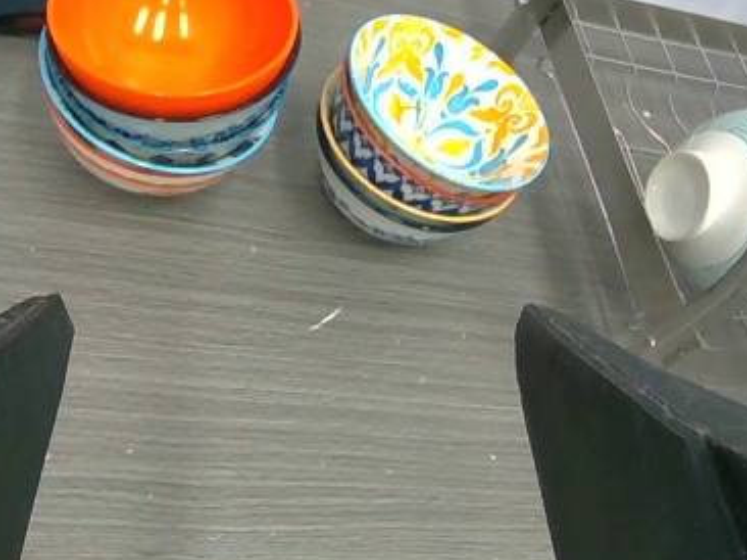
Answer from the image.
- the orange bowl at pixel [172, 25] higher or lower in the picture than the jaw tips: higher
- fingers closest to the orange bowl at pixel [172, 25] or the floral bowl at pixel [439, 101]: the orange bowl
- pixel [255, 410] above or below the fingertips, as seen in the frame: below
